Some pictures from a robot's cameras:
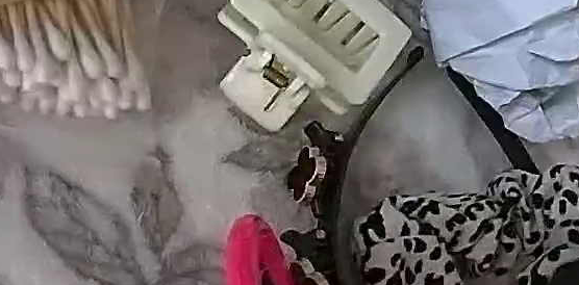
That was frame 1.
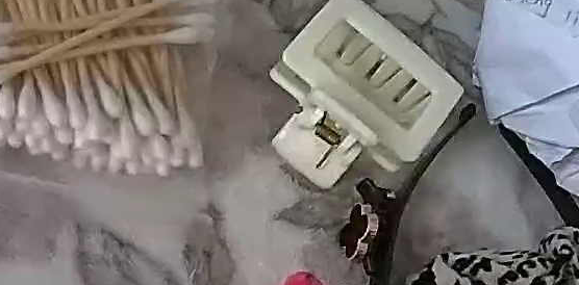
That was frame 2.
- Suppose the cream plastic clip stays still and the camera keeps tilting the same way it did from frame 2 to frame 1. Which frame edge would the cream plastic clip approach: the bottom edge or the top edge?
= the top edge
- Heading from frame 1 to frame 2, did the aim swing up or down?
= up
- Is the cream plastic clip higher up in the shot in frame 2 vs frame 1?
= no
